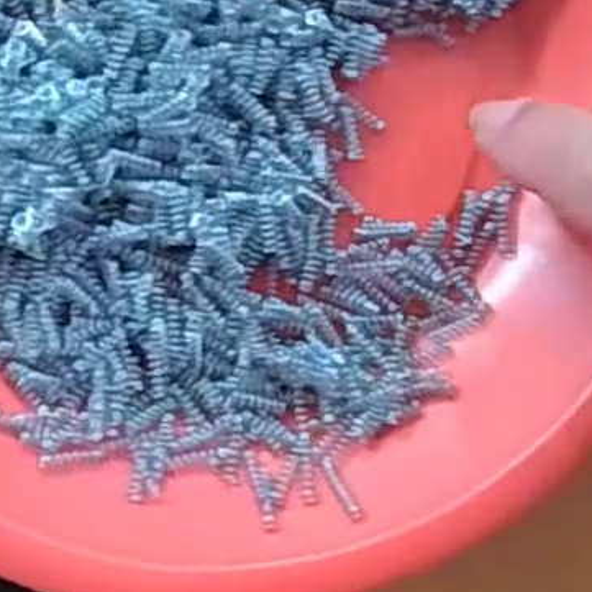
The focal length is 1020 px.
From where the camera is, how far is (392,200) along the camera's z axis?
0.214 m

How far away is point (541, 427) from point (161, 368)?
0.244 ft

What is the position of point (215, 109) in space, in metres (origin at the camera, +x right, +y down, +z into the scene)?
(-0.016, -0.037, 0.202)

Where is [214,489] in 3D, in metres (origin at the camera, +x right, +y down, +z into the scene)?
(-0.016, 0.036, 0.201)

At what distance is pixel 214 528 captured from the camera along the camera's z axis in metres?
0.197

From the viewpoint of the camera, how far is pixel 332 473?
203 millimetres

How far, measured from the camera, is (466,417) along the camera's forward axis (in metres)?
0.205

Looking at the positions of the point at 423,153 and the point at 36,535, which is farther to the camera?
the point at 423,153

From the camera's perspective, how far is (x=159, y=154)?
20.1cm

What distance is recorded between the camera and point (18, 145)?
19.6cm

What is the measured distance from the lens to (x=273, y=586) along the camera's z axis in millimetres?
193

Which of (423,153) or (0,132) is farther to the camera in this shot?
(423,153)

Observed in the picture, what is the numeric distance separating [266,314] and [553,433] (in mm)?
60

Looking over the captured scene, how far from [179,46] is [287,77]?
0.075ft

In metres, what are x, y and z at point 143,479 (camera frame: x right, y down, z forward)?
(-0.029, 0.034, 0.200)

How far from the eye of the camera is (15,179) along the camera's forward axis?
0.195 metres

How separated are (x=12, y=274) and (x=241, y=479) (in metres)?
0.060

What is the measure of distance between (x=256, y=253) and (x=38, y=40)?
2.38 inches

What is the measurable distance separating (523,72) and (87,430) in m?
0.117

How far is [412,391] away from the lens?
0.207 m
